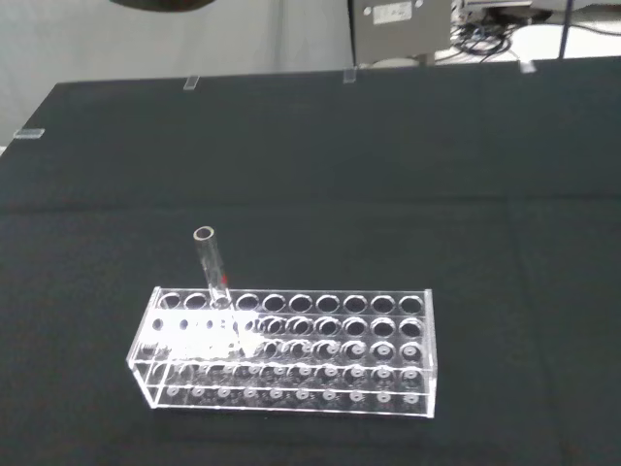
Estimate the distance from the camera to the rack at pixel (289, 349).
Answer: Its depth is about 520 millimetres.
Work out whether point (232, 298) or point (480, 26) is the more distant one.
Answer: That's point (480, 26).
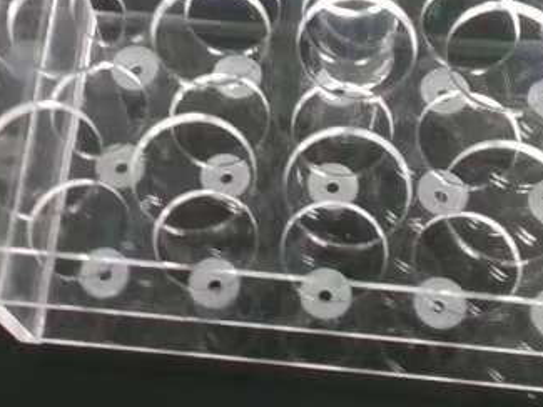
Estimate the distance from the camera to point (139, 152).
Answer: Its depth is about 233 millimetres.
